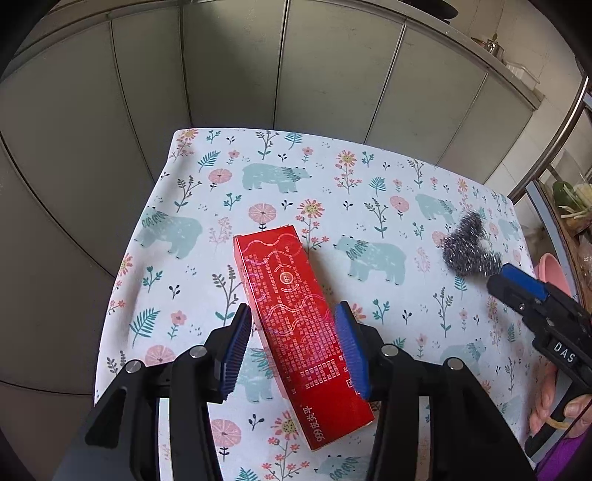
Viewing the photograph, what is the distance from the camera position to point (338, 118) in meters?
0.799

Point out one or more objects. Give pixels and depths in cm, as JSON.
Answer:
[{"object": "red box", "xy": [296, 326], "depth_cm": 11.6}, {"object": "bench", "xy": [207, 207], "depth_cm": 18.1}]

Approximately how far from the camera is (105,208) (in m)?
0.438

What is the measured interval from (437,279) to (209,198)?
21.7 centimetres

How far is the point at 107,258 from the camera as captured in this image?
479mm

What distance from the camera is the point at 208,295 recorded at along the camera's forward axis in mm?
146

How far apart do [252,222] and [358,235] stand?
3.48 inches

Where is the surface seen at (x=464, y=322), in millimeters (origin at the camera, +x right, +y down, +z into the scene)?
(156, 64, 158)

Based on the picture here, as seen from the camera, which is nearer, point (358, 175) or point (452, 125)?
point (358, 175)

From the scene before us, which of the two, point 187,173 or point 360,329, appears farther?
point 187,173

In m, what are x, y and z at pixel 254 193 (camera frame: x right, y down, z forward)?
(-0.035, -0.052, 0.194)

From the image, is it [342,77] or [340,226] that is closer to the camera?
[340,226]

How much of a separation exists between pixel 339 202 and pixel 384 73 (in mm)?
770

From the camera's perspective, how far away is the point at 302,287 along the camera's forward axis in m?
0.127

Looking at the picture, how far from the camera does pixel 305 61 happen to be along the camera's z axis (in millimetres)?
595

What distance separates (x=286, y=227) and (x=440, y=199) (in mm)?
205

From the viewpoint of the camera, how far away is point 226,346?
0.268 ft

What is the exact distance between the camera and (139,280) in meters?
0.139
